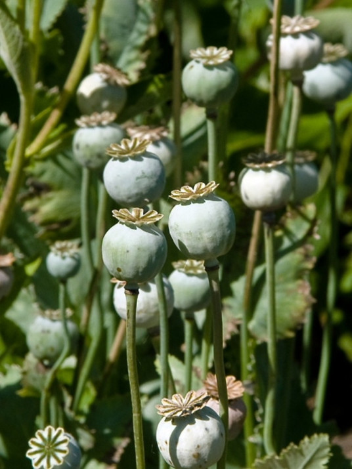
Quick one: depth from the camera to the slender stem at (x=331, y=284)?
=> I'd estimate 1.23 meters.
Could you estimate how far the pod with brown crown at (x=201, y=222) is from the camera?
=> The camera is 0.81 meters from the pod with brown crown at (x=201, y=222).
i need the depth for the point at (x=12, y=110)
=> It's about 1.50 meters away.
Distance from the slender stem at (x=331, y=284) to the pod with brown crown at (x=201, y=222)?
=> roughly 0.44 meters
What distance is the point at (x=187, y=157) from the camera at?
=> Roughly 1.33 meters from the viewpoint.
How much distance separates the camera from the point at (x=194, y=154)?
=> Approximately 1.32 meters.
